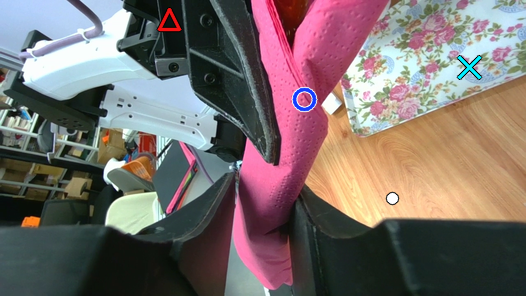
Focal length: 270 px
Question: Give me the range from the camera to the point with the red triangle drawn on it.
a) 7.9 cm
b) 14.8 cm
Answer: b

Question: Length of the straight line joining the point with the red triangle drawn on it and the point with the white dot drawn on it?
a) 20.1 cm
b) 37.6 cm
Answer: b

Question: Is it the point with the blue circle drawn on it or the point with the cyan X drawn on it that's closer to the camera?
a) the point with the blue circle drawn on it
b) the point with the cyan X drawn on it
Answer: a

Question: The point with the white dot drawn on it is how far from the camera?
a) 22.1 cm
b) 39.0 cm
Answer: b

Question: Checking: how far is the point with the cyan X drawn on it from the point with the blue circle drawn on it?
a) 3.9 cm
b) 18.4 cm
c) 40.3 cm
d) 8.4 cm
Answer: c

